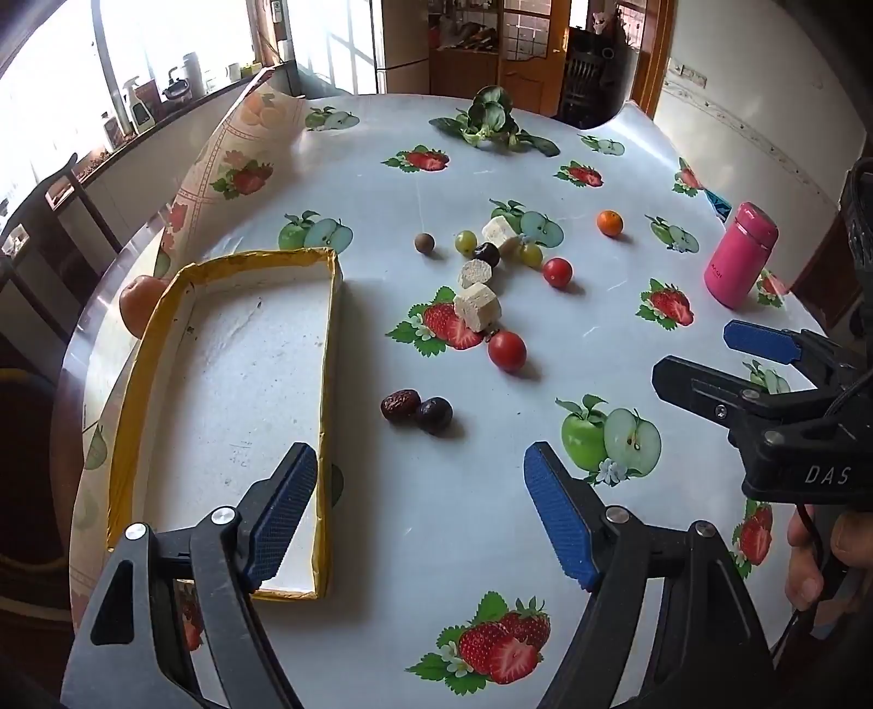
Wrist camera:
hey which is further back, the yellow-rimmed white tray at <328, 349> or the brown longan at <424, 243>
Probably the brown longan.
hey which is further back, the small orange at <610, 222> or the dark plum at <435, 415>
Probably the small orange.
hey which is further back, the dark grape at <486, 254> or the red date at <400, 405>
Probably the dark grape.
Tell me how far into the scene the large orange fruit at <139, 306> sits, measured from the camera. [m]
0.265m or so.
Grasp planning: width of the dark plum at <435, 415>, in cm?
2.5cm, roughly.
